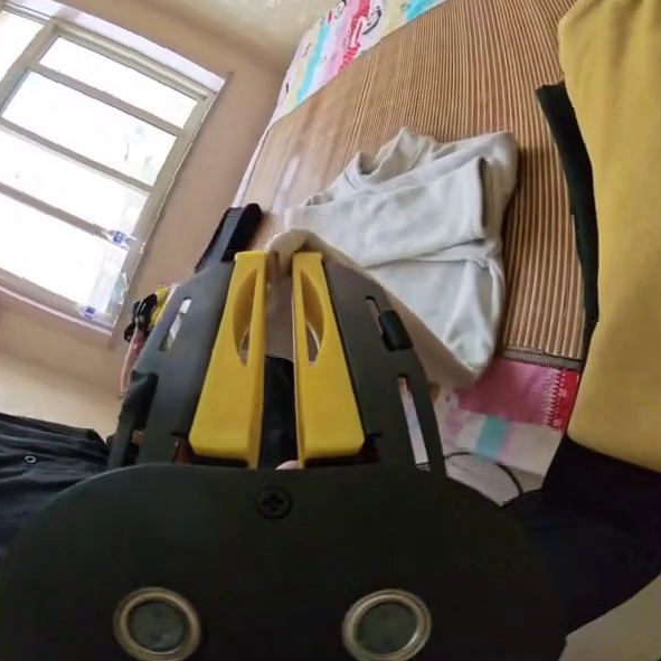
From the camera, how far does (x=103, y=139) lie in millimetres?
1608

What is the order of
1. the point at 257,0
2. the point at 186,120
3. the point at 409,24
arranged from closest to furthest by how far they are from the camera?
the point at 409,24
the point at 257,0
the point at 186,120

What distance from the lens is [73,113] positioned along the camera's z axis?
1.40m

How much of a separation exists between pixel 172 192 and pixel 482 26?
2.03 metres

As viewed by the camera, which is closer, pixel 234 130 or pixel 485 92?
pixel 485 92

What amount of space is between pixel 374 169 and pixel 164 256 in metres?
1.75

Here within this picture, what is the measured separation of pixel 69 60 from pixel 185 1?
108.3cm

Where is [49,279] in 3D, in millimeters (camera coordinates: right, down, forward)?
(-1969, -265, 1610)

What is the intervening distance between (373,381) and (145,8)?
3.07m

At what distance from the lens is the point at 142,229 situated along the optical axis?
1851 millimetres

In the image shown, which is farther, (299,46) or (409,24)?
(299,46)

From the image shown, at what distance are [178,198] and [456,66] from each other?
6.329 ft

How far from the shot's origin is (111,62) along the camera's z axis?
1.45 meters

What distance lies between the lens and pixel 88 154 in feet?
5.16

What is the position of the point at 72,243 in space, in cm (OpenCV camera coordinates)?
(-182.9, -54.3, 166.0)

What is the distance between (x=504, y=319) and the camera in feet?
1.35

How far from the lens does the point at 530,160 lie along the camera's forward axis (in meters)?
0.41

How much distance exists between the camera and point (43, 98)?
1.21 meters

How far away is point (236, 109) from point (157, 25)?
102.0 centimetres

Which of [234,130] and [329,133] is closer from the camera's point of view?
[329,133]

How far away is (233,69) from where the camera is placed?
181.8cm

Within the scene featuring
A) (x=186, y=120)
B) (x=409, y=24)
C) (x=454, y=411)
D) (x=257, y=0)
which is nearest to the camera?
(x=454, y=411)

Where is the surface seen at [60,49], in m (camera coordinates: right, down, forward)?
(-2.097, -2.150, 1.146)
